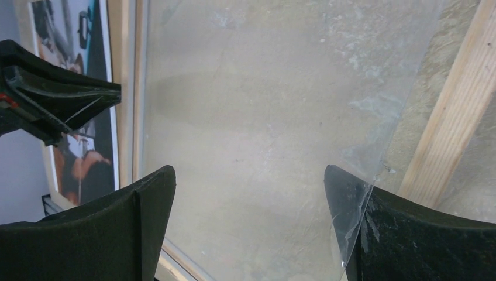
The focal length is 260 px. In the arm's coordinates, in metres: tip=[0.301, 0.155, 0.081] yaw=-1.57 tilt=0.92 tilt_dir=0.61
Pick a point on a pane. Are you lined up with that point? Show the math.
Pane: at (281, 76)
Going straight down, the gripper lands at: (303, 150)
Error right in the picture ≈ -0.020 m
Error up in the picture ≈ 0.059 m
Picture right, in the arm's axes = (cos(yaw), sin(yaw)) = (cos(-1.57), sin(-1.57)) = (0.001, -1.000)
Picture up, in the arm's axes = (-sin(yaw), cos(yaw)) = (1.000, 0.001)
Move = error right × picture right + error up × picture up = -0.020 × (0.001, -1.000) + 0.059 × (1.000, 0.001) = (0.059, 0.020) m
Goal = tip + move = (0.301, 0.155) + (0.059, 0.020) = (0.360, 0.175) m
Length of the move = √(0.059² + 0.020²) = 0.062 m
Lined up (within 0.02 m)? 0.062 ≥ 0.02, so no
